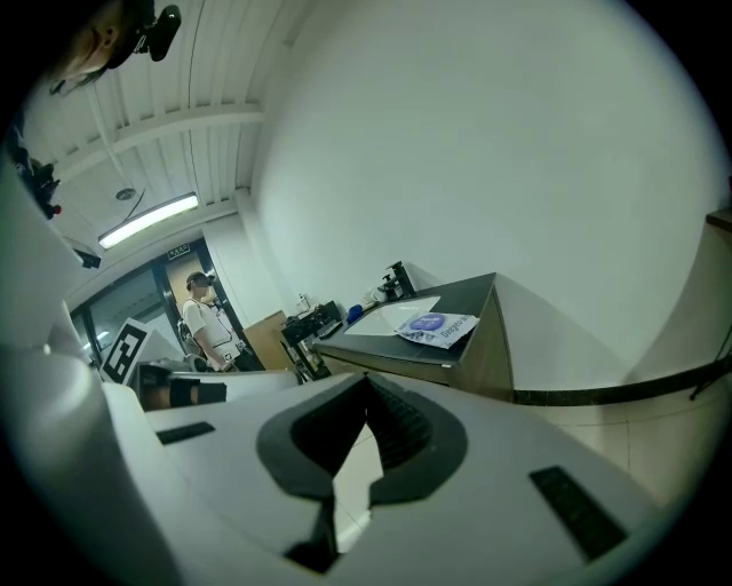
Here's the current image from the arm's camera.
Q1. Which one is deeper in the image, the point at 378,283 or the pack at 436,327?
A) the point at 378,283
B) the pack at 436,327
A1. A

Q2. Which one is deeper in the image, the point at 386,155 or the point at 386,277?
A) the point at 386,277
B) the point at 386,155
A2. A

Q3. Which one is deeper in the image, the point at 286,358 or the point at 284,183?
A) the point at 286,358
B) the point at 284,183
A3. A

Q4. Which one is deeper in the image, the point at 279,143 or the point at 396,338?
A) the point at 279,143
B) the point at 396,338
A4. A

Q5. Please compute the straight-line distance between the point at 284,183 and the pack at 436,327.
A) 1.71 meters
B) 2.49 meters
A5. A

